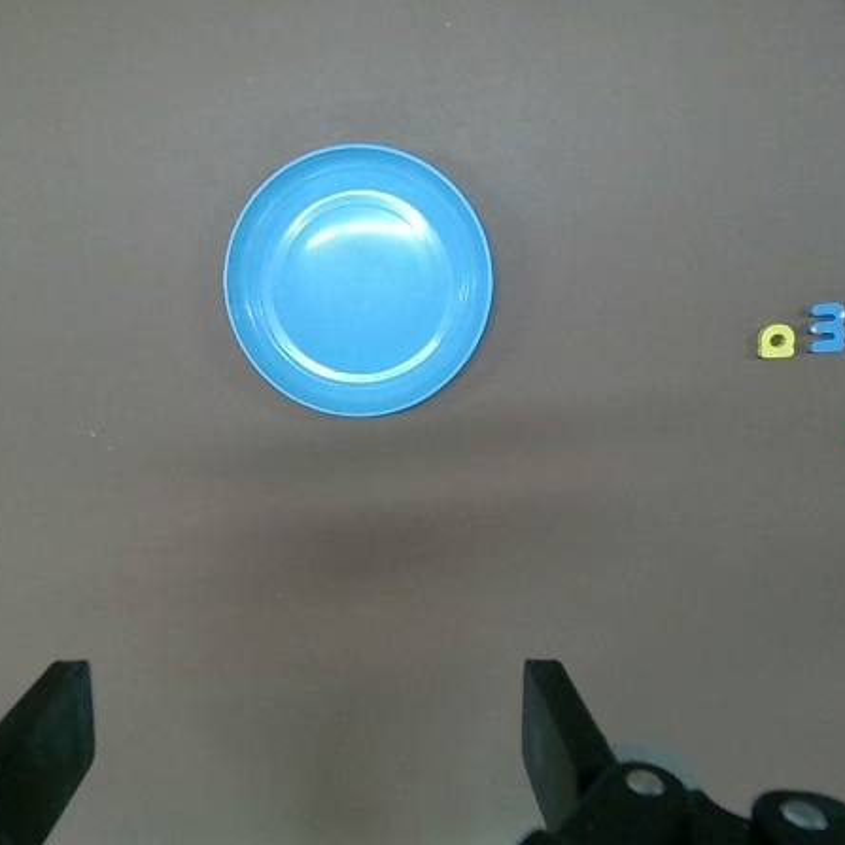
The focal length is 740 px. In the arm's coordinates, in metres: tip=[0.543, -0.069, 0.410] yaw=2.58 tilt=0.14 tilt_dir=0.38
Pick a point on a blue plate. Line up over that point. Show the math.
Blue plate: pixel (360, 263)
Where the gripper would land: (386, 373)
Offset right in the image ~ -0.019 m
Offset up in the image ~ 0.083 m
Image right, in the arm's axes = (cos(yaw), sin(yaw)) = (cos(2.58), sin(2.58)) = (-0.846, 0.533)
Image up, in the arm's axes = (-sin(yaw), cos(yaw)) = (-0.533, -0.846)
Move = offset right * image right + offset up * image up = -0.019 * (-0.846, 0.533) + 0.083 * (-0.533, -0.846) = (-0.028, -0.080) m
Goal = tip + move = (0.543, -0.069) + (-0.028, -0.080) = (0.515, -0.149) m
Length of the move = sqrt((-0.028)**2 + (-0.080)**2) = 0.085 m
Lined up already (within 0.02 m)? 0.085 >= 0.02, so no
